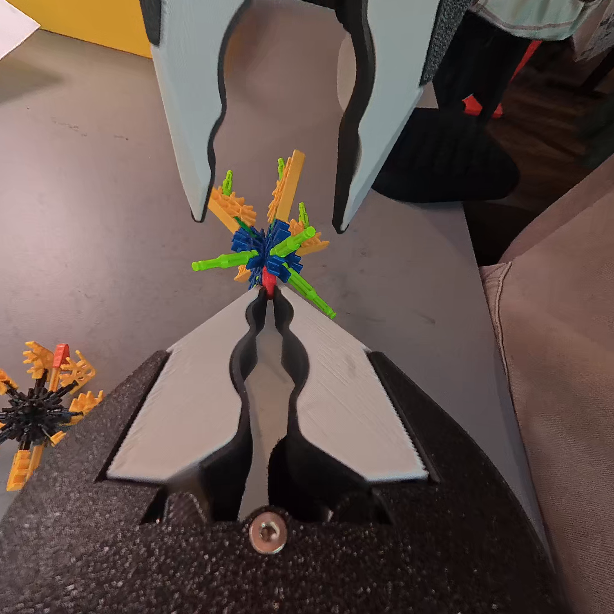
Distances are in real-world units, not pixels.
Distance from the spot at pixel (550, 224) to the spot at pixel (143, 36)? About 413 mm apart.
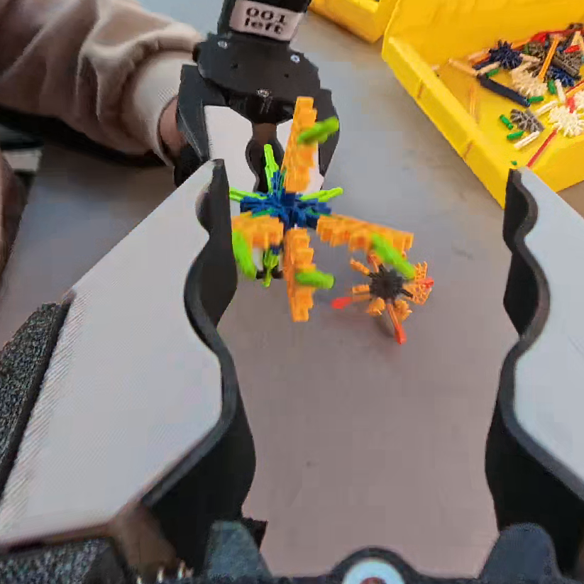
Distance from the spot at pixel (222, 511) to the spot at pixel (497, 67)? About 583 mm apart.
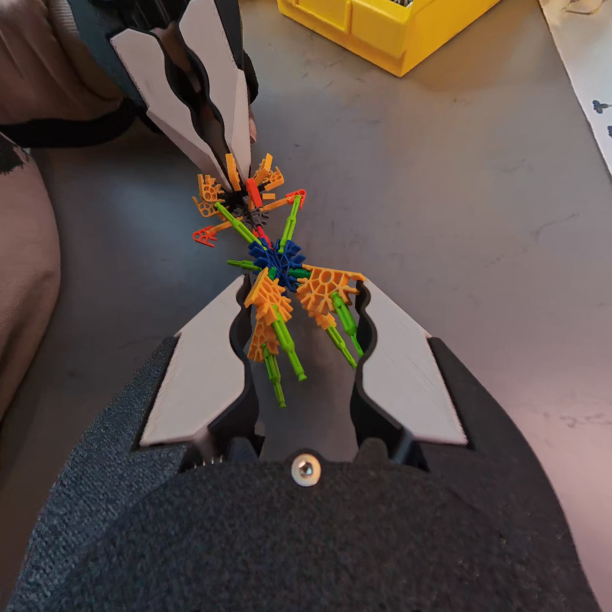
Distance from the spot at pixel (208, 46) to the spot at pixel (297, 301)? About 161 mm apart.
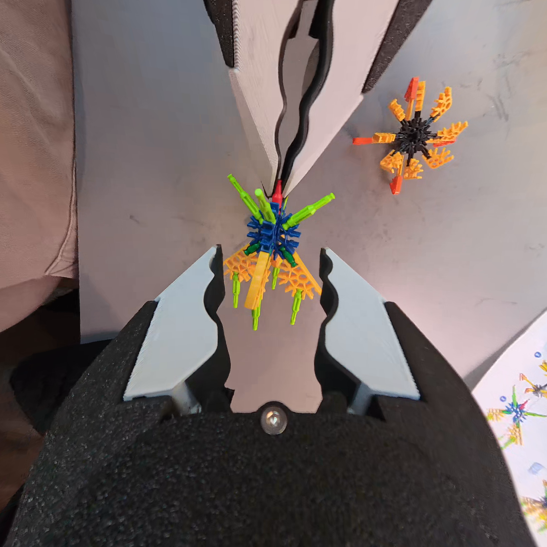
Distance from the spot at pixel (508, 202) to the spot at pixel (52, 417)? About 514 mm apart.
